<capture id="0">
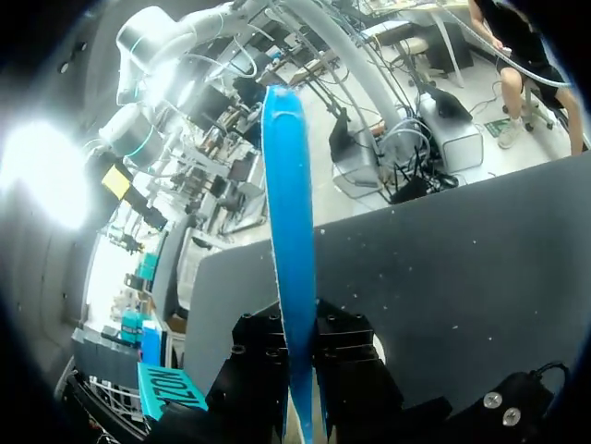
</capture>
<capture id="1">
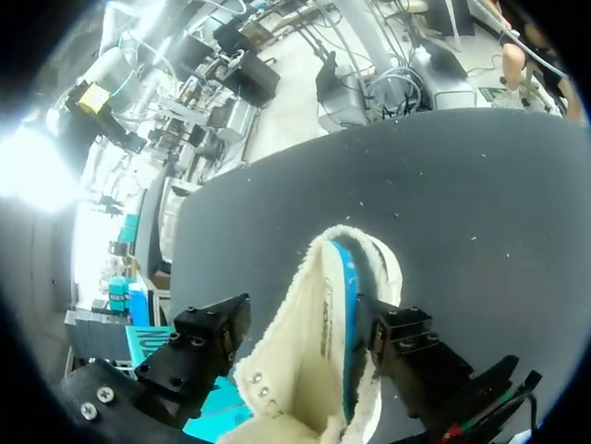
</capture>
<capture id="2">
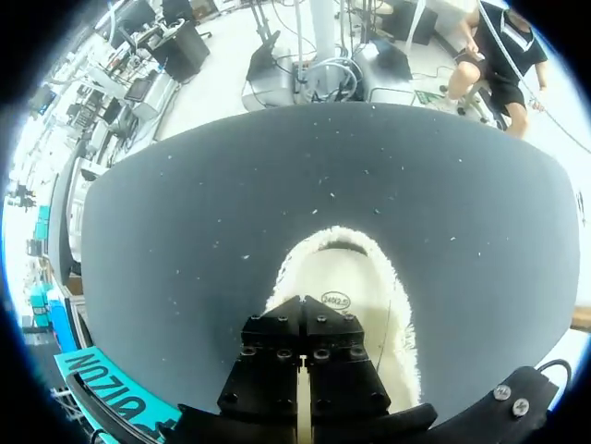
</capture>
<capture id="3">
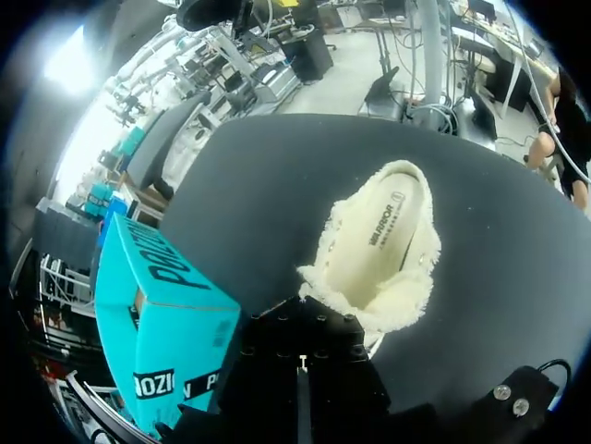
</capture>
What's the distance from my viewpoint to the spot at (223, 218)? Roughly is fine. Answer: 35 cm
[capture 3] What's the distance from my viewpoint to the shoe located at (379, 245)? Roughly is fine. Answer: 19 cm
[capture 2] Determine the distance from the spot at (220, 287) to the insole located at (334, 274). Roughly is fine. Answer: 10 cm
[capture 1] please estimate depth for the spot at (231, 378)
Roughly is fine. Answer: 24 cm
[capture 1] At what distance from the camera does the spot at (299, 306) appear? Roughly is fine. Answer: 13 cm
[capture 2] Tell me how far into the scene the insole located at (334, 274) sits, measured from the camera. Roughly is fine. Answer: 10 cm
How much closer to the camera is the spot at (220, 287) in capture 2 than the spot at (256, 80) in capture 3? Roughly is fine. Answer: 126 cm
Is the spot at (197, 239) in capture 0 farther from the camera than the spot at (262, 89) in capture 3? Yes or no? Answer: no
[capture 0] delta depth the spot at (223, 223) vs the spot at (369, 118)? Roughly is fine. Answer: 106 cm
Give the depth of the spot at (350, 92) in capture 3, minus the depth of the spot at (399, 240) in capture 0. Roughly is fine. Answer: 121 cm
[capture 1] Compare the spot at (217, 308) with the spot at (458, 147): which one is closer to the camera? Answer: the spot at (217, 308)
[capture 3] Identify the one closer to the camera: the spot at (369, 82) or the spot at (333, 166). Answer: the spot at (333, 166)
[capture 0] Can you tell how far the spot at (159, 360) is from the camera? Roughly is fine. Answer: 76 cm
